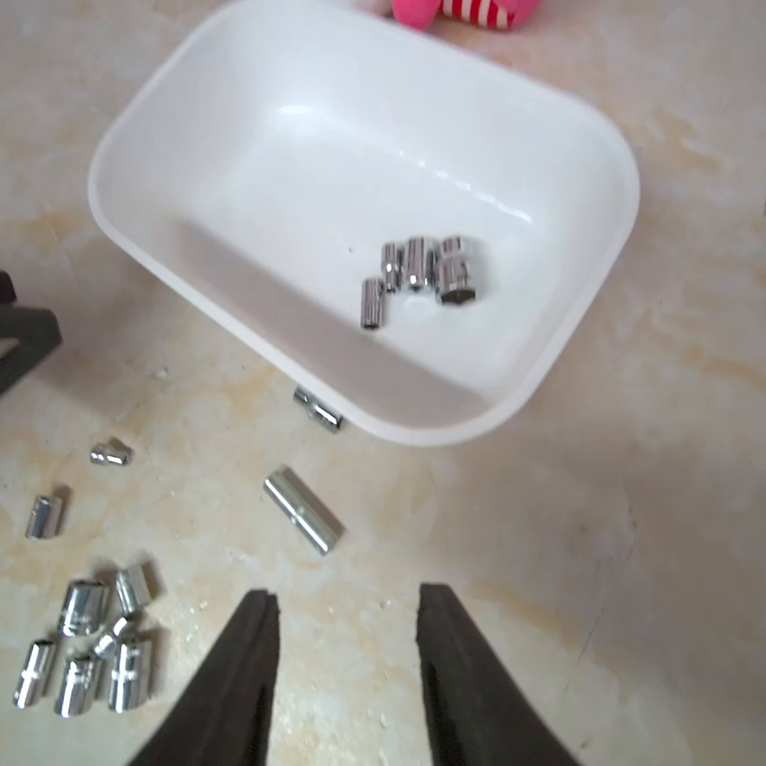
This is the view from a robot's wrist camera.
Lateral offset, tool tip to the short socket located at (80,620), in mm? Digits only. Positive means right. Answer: -129
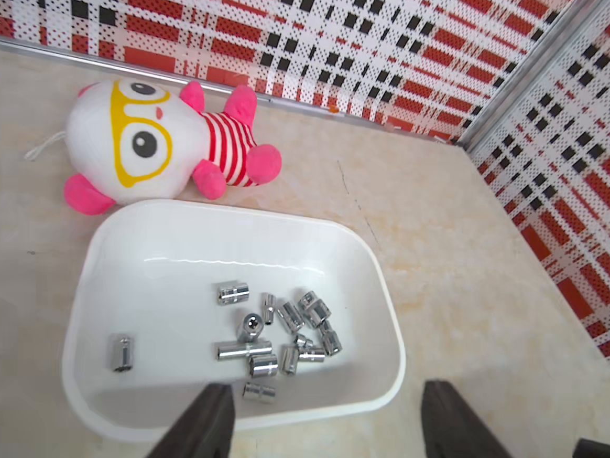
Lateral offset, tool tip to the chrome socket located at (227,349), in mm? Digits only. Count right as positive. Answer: -83
